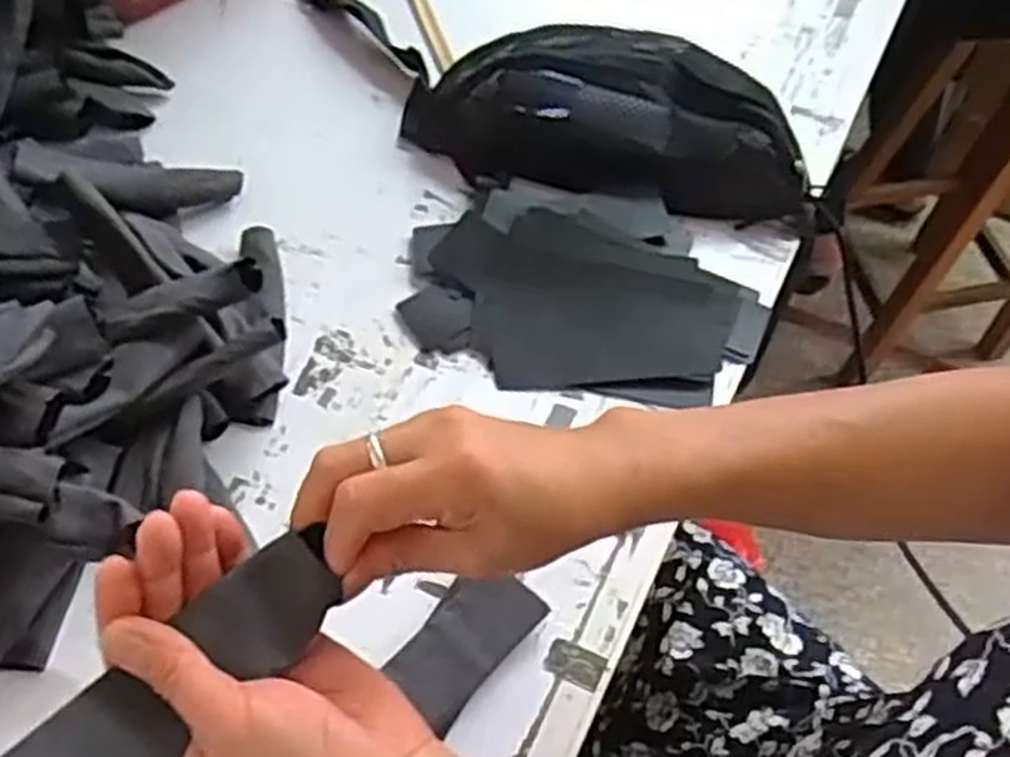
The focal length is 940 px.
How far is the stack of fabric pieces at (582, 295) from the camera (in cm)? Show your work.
Opposite edges: (410, 273), (769, 321)
Real size ≈ 25.0 cm
Size in the image = √((769 − 410)² + (321 − 273)²) = 362 px
Depth = focal length × real size / size in the image = 940 × 25.0 / 362 = 64.9 cm
